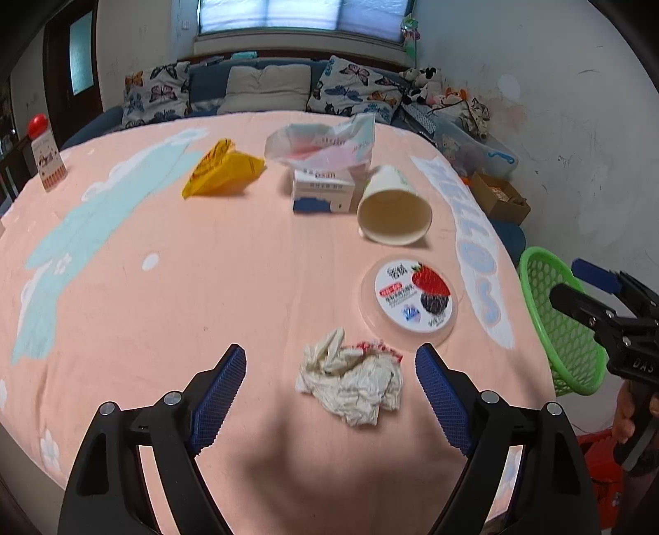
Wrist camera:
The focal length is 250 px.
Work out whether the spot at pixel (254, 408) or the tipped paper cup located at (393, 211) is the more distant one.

The tipped paper cup located at (393, 211).

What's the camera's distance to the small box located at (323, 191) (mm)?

It's roughly 252 millimeters from the lens.

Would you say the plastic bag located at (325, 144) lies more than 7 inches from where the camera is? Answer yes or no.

yes

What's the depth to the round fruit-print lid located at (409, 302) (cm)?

20.1 centimeters.

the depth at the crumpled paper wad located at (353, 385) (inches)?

Roughly 5.2 inches.

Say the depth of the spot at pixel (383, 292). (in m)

0.203 meters.

